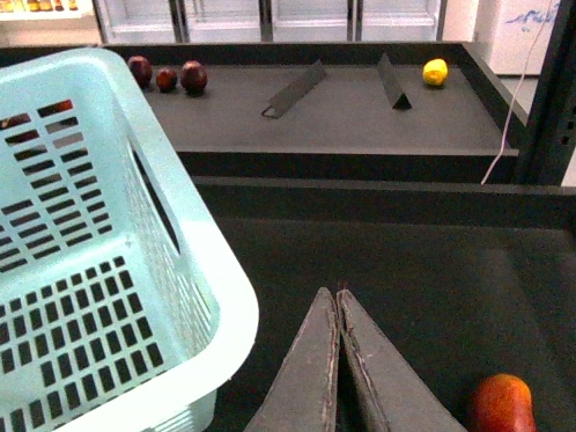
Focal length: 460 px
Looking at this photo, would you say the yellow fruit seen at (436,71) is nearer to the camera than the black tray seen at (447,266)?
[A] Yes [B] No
[B] No
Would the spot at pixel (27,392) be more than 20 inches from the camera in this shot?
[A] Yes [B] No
[B] No
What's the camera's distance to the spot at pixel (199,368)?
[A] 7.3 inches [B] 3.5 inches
[A] 7.3 inches
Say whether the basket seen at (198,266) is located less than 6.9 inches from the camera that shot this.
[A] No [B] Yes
[A] No
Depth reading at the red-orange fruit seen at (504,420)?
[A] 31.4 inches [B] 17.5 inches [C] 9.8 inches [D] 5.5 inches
[B] 17.5 inches
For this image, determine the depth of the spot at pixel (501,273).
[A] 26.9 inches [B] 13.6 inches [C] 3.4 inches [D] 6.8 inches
[A] 26.9 inches
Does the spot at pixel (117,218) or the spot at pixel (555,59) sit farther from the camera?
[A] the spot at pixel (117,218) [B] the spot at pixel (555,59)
[B] the spot at pixel (555,59)
